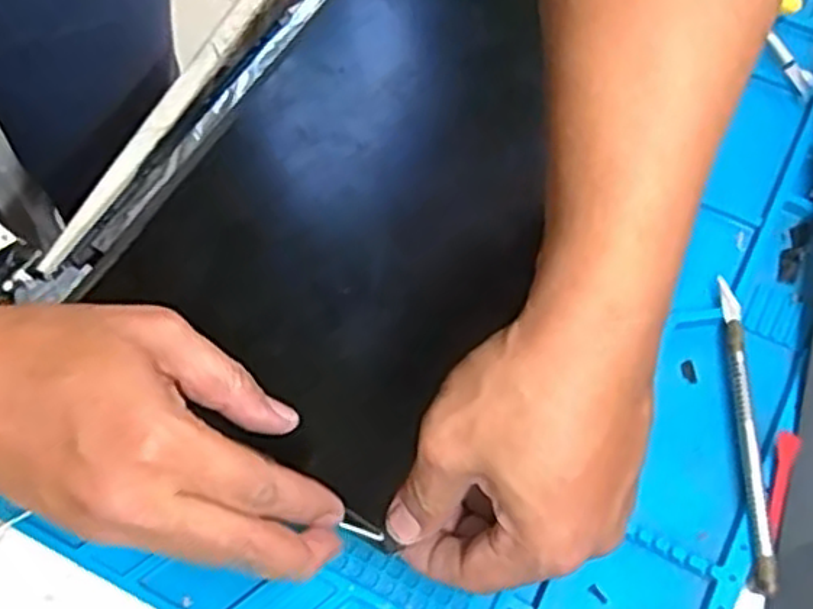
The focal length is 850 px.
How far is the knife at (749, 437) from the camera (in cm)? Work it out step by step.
Edges: (730, 288), (766, 596)
Physical span across the view ~ 14.3 cm
Apparent span = sqrt((766 - 730)**2 + (596 - 288)**2) = 310 px
Depth = focal length * physical span / apparent span = 850 * 14.3 / 310 = 39.2 cm
